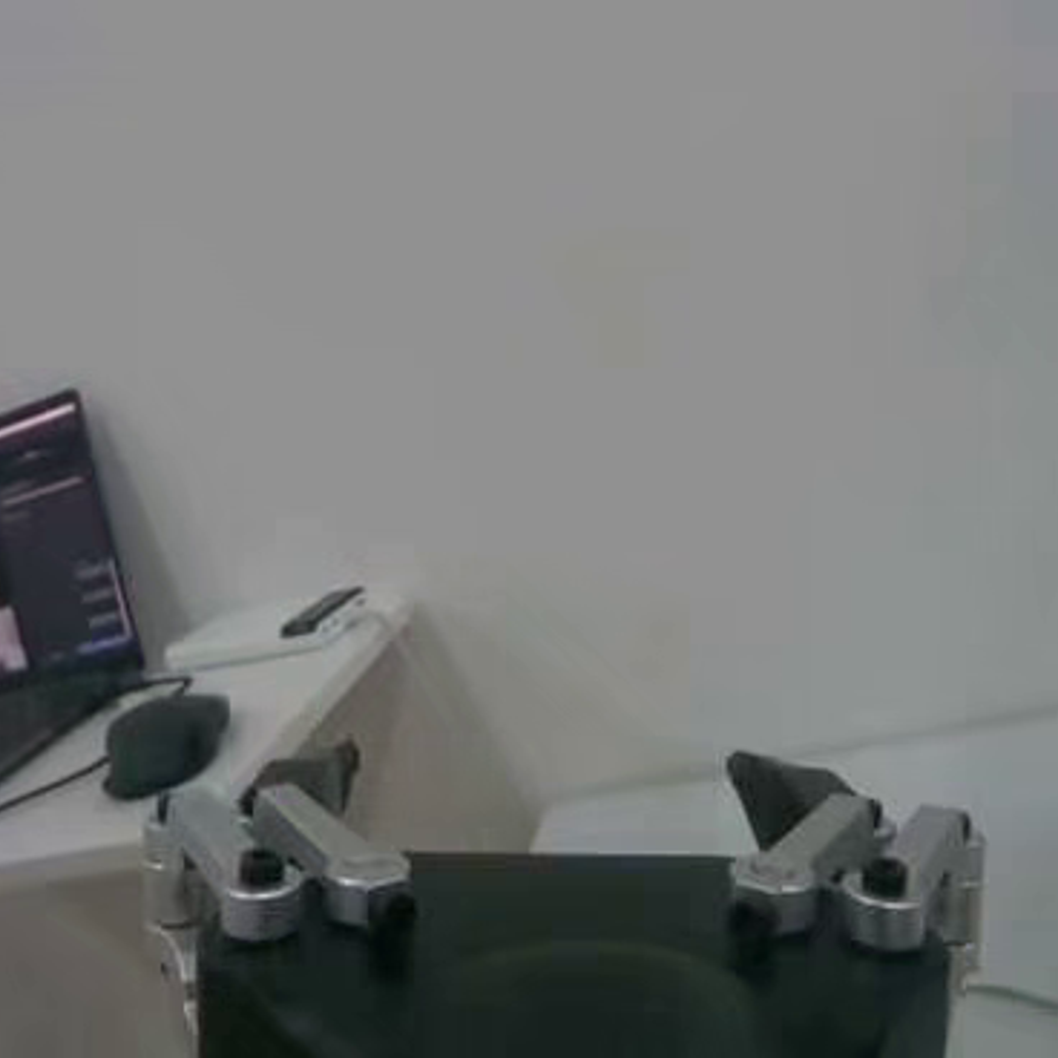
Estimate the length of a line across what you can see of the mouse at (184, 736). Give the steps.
True span ≈ 6.8 cm
Endpoints: (110, 761), (225, 723)
Apparent span = sqrt((225 - 110)^2 + (761 - 723)^2) = 121 px
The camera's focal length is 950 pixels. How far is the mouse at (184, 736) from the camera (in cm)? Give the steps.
Depth = focal length * true span / apparent span = 950 * 6.8 / 121 = 53.4 cm
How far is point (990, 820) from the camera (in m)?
0.606
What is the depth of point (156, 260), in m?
0.790
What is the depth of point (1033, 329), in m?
0.642
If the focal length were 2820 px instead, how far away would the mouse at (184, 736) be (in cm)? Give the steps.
Depth = focal length * true span / apparent span = 2820 * 6.8 / 121 = 158.5 cm
